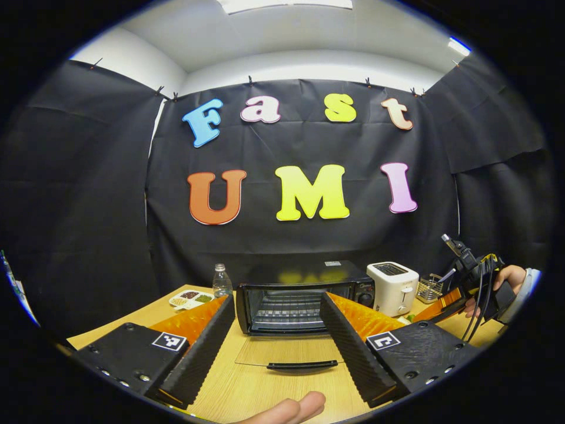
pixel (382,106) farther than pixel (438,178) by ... 0.145 meters.
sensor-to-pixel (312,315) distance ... 0.447 meters.
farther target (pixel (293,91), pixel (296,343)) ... Pixel (293,91).
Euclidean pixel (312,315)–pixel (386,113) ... 1.199 meters.
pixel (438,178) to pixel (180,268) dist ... 1.437 meters.
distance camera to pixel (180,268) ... 0.817 meters.
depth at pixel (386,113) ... 0.853 meters.
